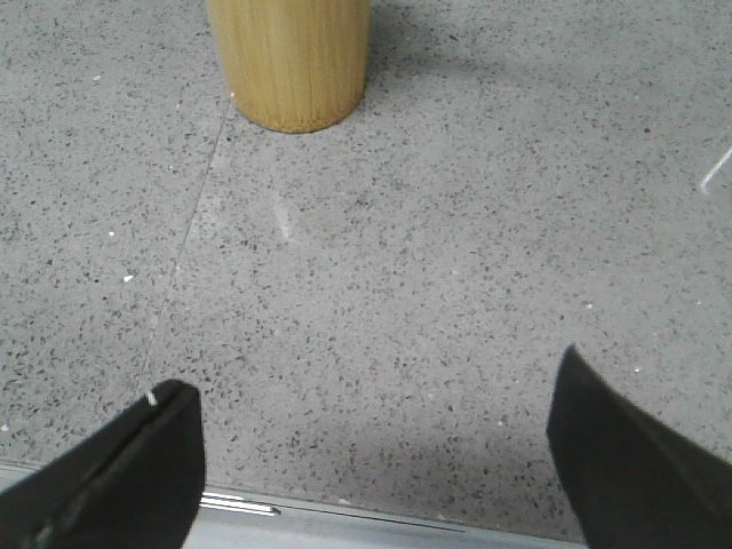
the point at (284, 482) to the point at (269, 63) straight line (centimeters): 18.9
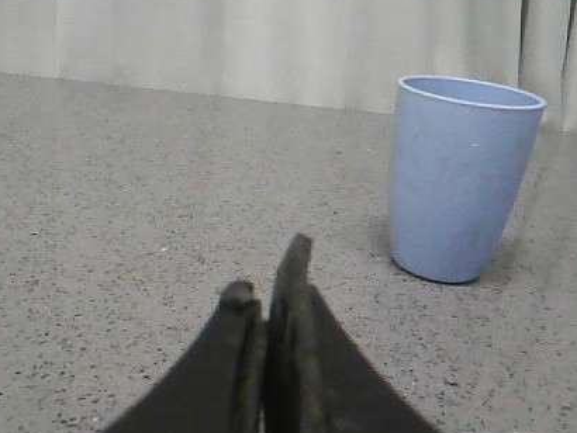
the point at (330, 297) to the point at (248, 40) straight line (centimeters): 47.0
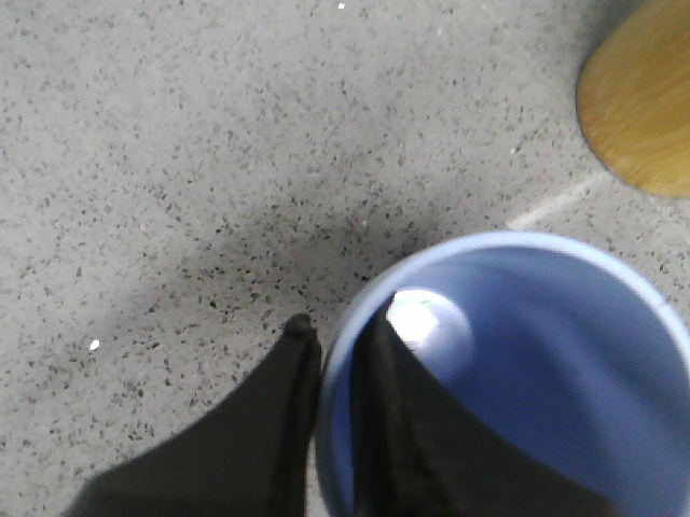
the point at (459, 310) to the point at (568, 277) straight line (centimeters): 5.9
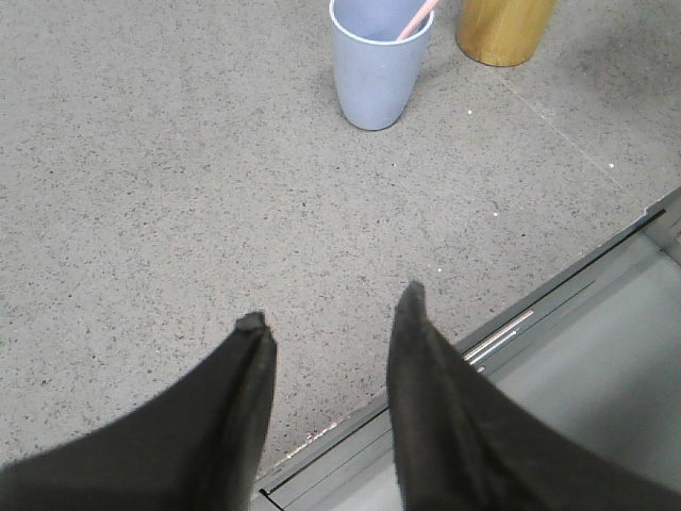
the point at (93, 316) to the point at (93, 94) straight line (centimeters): 22.7
